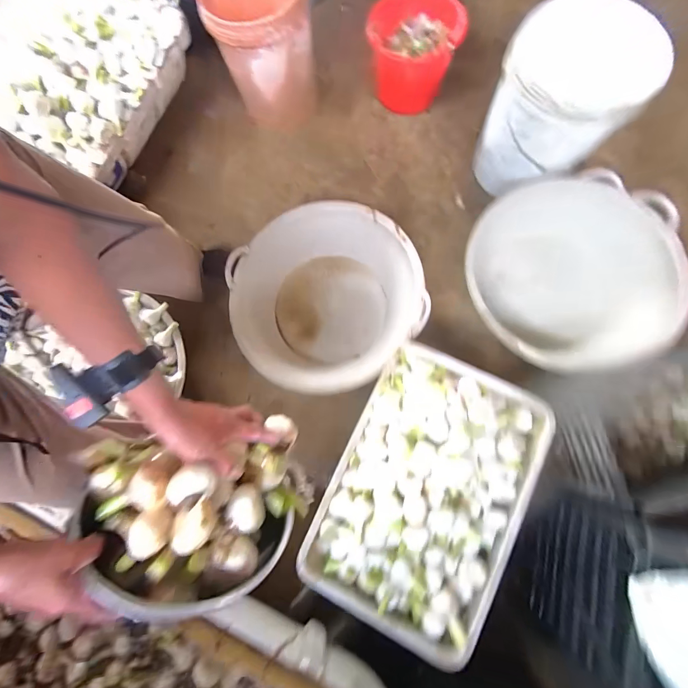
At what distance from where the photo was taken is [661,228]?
88.3 cm

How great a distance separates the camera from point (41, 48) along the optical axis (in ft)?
3.158

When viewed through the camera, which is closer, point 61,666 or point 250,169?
point 61,666

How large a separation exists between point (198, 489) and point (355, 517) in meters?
0.413

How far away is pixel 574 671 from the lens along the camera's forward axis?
0.682 metres

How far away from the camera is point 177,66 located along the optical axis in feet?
3.513

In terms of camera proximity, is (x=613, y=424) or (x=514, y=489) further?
(x=613, y=424)

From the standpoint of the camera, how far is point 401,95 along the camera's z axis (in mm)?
1164

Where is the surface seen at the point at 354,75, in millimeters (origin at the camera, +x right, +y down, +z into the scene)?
(36, -985, 1247)

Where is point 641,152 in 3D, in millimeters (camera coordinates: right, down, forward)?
(922, -596, 1096)

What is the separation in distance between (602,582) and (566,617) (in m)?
0.126

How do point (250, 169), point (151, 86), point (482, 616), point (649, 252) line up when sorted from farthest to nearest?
point (250, 169), point (151, 86), point (649, 252), point (482, 616)

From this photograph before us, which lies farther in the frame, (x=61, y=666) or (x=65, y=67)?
(x=65, y=67)

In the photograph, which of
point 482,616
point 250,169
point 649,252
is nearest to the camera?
point 482,616

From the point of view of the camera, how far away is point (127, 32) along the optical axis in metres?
1.028

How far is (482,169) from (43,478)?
1.266 metres

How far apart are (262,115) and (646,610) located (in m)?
1.592

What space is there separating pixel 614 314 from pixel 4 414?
1.310m

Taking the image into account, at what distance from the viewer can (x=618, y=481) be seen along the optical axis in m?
0.821

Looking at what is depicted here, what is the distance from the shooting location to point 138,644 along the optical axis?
2.400 ft

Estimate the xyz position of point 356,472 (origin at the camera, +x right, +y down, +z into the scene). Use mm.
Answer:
(23, 271, 740)

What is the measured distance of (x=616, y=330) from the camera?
0.956 m

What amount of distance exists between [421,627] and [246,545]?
1.557ft
